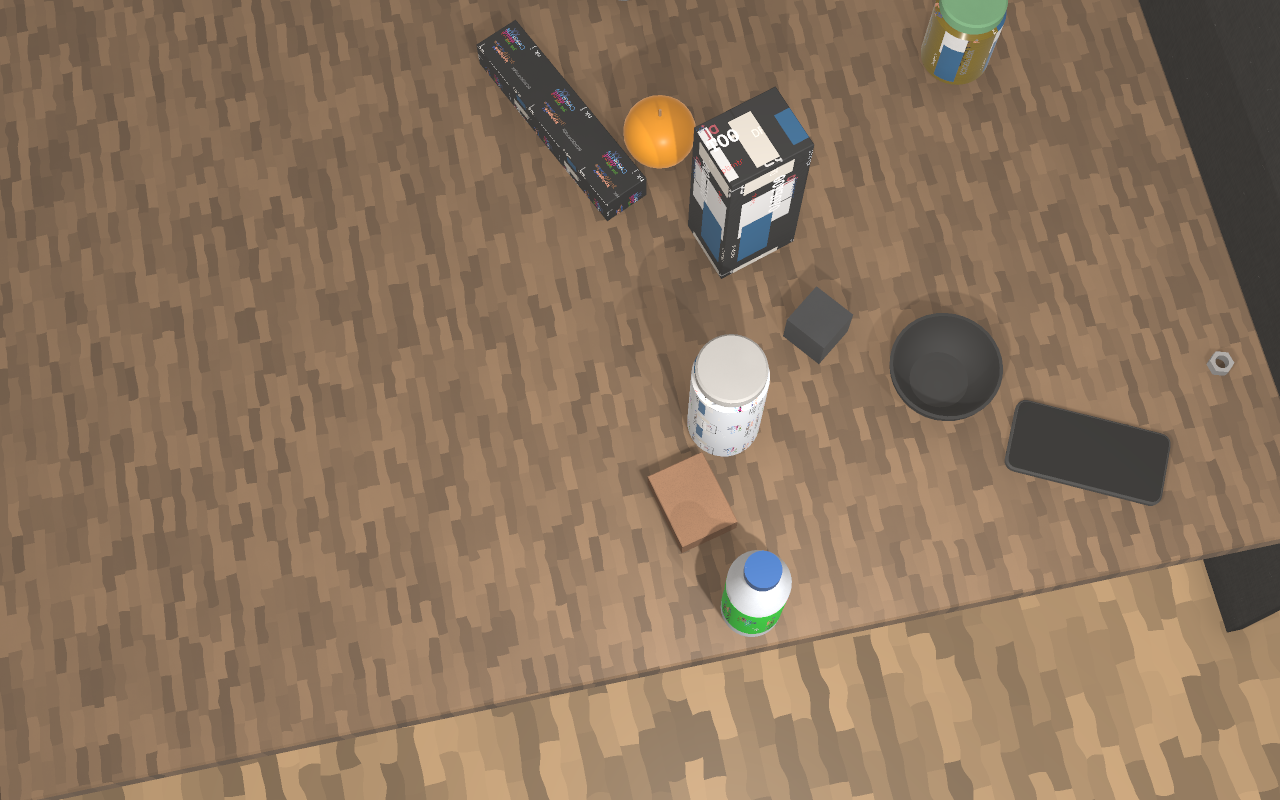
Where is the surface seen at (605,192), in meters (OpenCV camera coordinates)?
(-0.032, -0.193, 1.476)

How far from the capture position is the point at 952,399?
4.743 ft

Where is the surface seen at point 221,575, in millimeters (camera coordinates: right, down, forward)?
(-369, 155, 1400)

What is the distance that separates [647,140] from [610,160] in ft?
0.133

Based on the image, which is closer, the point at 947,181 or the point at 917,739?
the point at 947,181

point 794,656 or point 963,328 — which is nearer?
point 963,328

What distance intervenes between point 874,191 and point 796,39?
0.589 feet

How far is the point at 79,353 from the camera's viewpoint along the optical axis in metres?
1.466

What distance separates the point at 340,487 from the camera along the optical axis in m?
1.425

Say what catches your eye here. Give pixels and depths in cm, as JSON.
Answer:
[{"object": "bowl", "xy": [945, 367], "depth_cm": 145.6}, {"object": "box", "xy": [748, 181], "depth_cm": 131.1}]

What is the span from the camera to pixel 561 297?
148.3 centimetres

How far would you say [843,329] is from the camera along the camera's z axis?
1.442 meters

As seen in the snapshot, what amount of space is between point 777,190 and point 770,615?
0.362 meters

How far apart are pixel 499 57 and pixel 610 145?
142 mm

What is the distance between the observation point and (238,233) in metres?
1.504

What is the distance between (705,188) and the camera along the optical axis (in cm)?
138.1

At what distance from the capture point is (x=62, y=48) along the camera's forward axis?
61.71 inches
